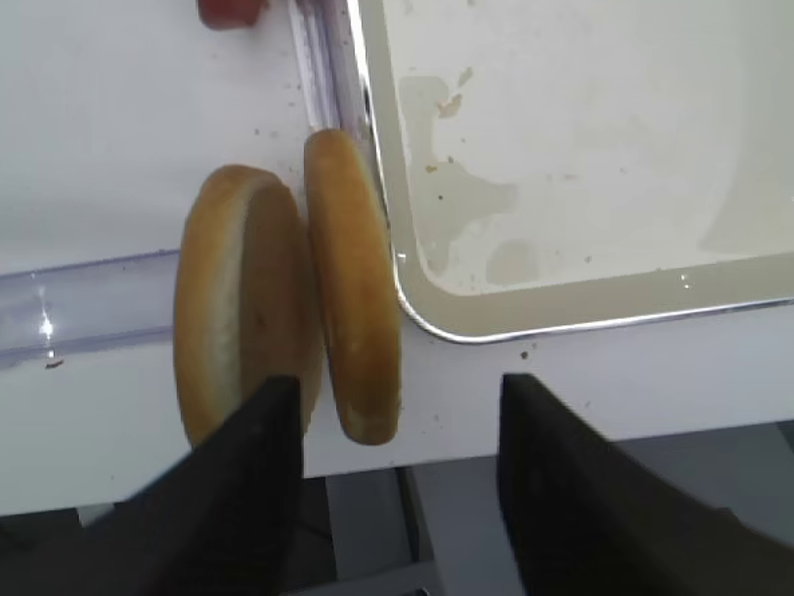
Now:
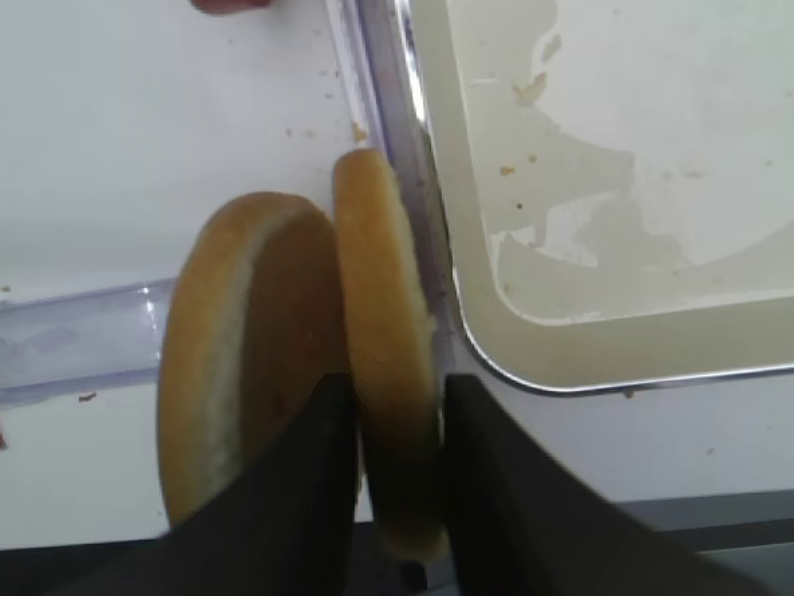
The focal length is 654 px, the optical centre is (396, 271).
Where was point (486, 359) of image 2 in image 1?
[415, 316]
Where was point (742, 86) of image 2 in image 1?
[601, 112]
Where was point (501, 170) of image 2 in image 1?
[427, 168]
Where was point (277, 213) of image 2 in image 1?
[260, 176]
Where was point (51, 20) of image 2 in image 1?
[60, 30]
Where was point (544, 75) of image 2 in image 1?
[459, 97]
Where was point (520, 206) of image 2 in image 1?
[440, 197]
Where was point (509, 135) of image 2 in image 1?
[433, 141]
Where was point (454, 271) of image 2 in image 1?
[390, 242]
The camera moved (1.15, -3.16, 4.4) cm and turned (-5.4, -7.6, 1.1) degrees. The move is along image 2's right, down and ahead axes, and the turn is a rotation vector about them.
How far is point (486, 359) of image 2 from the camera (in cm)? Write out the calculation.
In image 1: (415, 316)
Lens distortion: small
Corrected for the turn = (415, 316) rotated by (5.4, 7.6, -1.1) degrees = (503, 253)
Shift in y = 253 - 359 = -106 px
Pixels from centre = 253 - 271 = -18 px
Depth = (focal length * move down - pixels from centre * move ahead) / shift = (654 * (-3.16) - (-18) * 4.4) / (-106) = (-2066.64 - (-79.2)) / (-106) = -1987.44 / (-106) = 18.7 cm
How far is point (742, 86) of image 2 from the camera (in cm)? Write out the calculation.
In image 1: (601, 112)
Lens distortion: small
Corrected for the turn = (601, 112) rotated by (5.4, 7.6, -1.1) degrees = (705, 29)
Shift in y = 29 - 86 = -57 px
Pixels from centre = 29 - 271 = -242 px
Depth = (focal length * move down - pixels from centre * move ahead) / shift = (654 * (-3.16) - (-242) * 4.4) / (-57) = (-2066.64 - (-1064.8)) / (-57) = -1001.84 / (-57) = 17.6 cm
